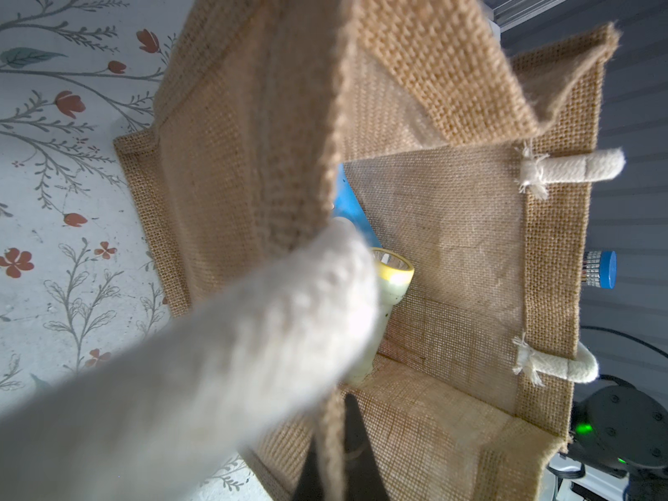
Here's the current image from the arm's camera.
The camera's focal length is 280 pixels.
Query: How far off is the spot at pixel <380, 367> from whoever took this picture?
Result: around 27.6 centimetres
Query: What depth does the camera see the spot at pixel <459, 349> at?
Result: around 23.4 centimetres
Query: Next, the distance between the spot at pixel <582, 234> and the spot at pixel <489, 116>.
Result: around 12.2 centimetres
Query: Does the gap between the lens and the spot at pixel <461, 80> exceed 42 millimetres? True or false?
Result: true
